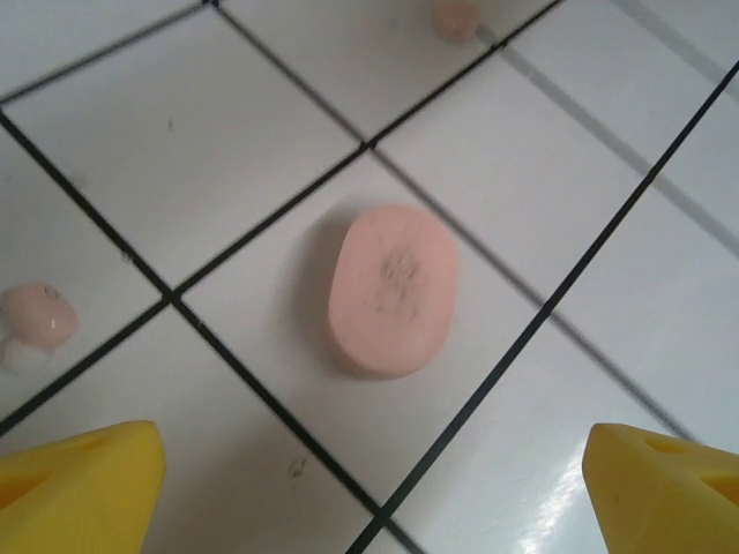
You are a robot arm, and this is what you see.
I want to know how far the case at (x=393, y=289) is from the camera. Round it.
Looks like 15cm.

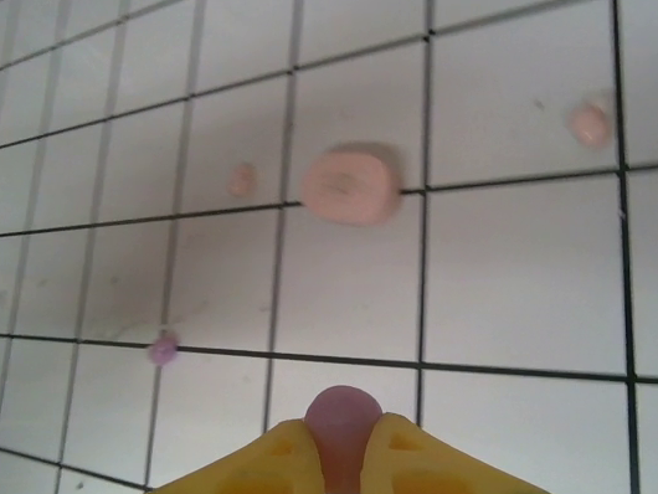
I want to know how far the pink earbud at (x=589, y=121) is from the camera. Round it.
Looks like 24cm.

